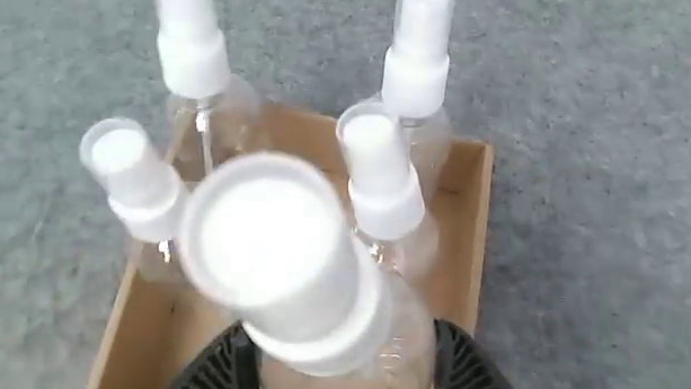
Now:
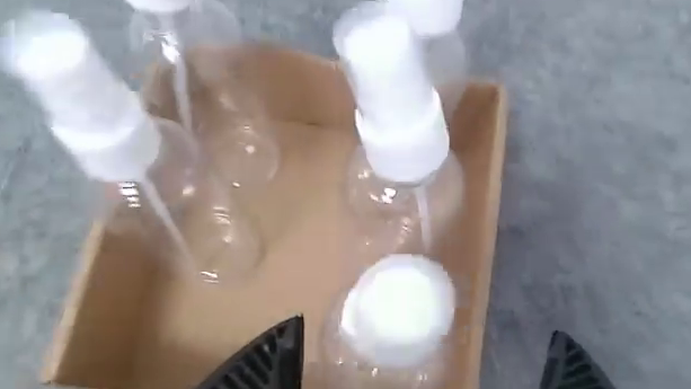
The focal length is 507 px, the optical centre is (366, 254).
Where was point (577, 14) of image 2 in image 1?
[560, 68]
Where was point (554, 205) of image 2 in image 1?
[537, 246]
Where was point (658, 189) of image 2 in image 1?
[632, 232]
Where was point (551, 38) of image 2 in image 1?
[536, 91]
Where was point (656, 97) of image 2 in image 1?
[631, 146]
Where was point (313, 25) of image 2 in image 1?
[320, 76]
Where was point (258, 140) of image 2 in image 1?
moved
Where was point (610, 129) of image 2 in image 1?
[589, 175]
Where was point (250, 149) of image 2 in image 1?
moved
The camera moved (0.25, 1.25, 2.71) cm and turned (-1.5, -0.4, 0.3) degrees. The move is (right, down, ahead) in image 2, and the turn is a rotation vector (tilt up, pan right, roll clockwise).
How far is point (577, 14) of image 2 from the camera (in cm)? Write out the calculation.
In image 1: (560, 68)
Lens distortion: small
Corrected for the turn = (560, 68) rotated by (1.5, 0.4, -0.3) degrees = (565, 51)
Disparity in y = 51 - 14 = 37 px
Pixels from centre = 51 - 254 = -203 px
Depth = (focal length · move down - pixels from centre · move ahead) / disparity = (507 · 1.25 - (-203) · 2.71) / 37 = (633.75 - (-550.13)) / 37 = 1183.88 / 37 = 32.0 cm
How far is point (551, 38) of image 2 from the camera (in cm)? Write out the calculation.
In image 1: (536, 91)
Lens distortion: small
Corrected for the turn = (536, 91) rotated by (1.5, 0.4, -0.3) degrees = (541, 75)
Disparity in y = 75 - 38 = 37 px
Pixels from centre = 75 - 254 = -179 px
Depth = (focal length · move down - pixels from centre · move ahead) / disparity = (507 · 1.25 - (-179) · 2.71) / 37 = (633.75 - (-485.09)) / 37 = 1118.84 / 37 = 30.2 cm
